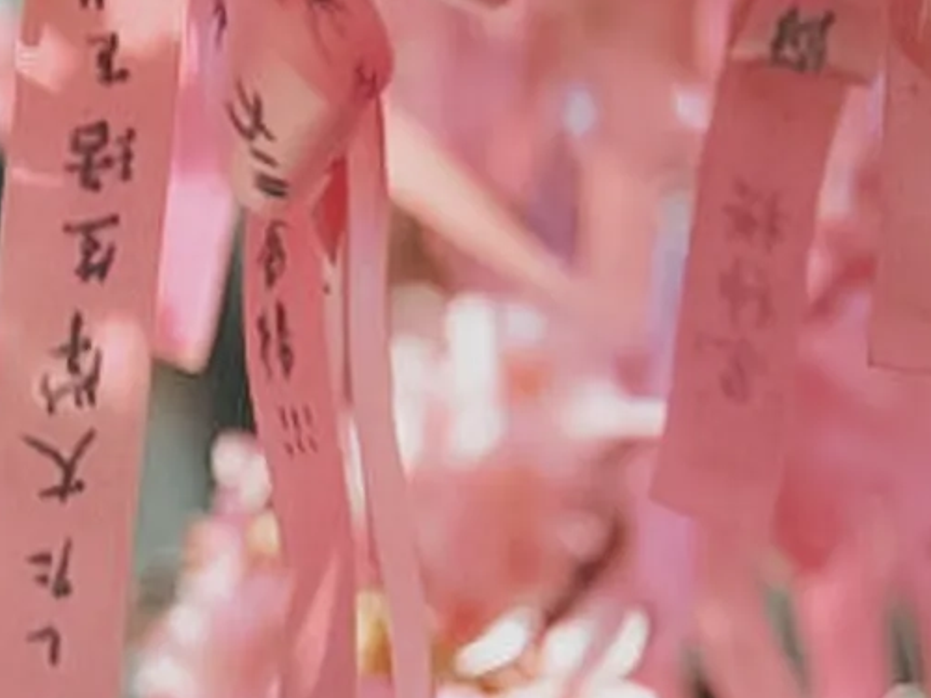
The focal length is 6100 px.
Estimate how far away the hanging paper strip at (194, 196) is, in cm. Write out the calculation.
Edge pixels: (213, 26), (176, 370)
Real size ≈ 4.3 cm
Size in the image = √((213 − 176)² + (370 − 26)²) = 346 px
Distance = focal length × real size / size in the image = 6100 × 4.3 / 346 = 75.8 cm
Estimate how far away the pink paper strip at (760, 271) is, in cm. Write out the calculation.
Edge pixels: (784, 66), (709, 533)
Real size ≈ 5.2 cm
Size in the image = √((784 − 709)² + (533 − 66)²) = 473 px
Distance = focal length × real size / size in the image = 6100 × 5.2 / 473 = 67.1 cm
